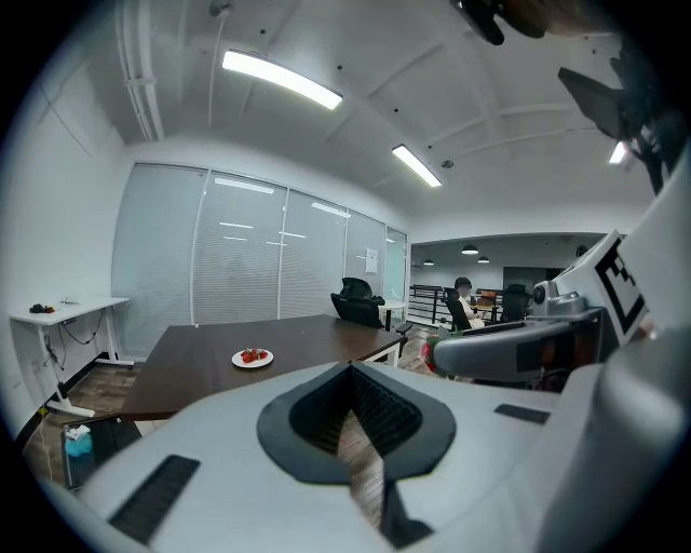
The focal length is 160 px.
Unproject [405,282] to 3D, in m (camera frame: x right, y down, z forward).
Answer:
(1.416, 0.103, 3.818)

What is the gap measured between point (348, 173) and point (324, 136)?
2.605 ft

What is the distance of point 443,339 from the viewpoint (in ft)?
0.380

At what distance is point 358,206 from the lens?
294.5cm

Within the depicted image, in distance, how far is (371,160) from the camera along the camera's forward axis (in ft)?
9.181

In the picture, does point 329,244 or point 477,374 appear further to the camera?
point 329,244

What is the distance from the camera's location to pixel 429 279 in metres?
5.689

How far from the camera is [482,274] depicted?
5.188 meters

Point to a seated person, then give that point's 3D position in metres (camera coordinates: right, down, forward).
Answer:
(463,296), at (1.540, 0.242, 1.878)

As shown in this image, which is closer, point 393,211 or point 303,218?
point 303,218

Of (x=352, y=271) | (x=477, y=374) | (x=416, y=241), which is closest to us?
(x=477, y=374)

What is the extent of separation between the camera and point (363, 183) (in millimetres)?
3007

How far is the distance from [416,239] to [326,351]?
3.786m

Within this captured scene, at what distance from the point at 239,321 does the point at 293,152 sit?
2619 millimetres

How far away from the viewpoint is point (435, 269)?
18.261 feet

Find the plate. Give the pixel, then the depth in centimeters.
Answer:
[251, 358], 51.3 centimeters

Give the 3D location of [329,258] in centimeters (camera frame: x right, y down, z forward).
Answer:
(-27.2, -31.0, 255.4)

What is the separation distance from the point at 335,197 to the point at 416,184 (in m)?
2.063

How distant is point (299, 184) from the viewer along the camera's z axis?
225.0 cm
